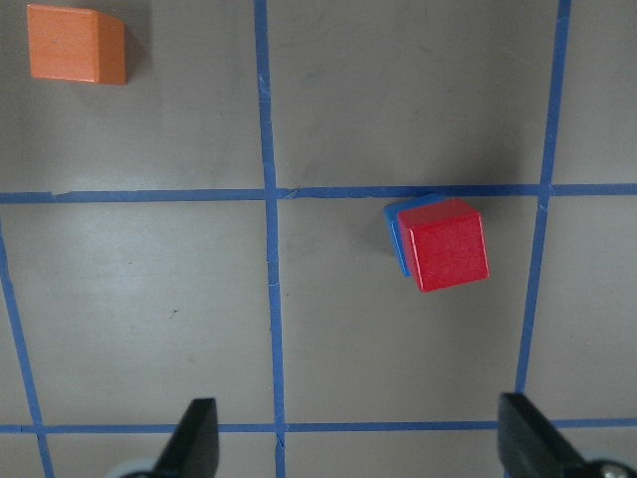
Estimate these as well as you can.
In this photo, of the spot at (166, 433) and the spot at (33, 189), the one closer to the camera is the spot at (33, 189).
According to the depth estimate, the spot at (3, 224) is 16.1 in from the camera.
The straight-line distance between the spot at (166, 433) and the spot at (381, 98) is 15.4 in.
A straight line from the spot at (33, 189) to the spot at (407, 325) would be 14.1 in long.
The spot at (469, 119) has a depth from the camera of 15.2 in.
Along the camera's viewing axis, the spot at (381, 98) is 15.0 in out.
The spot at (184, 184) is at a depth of 15.7 in.
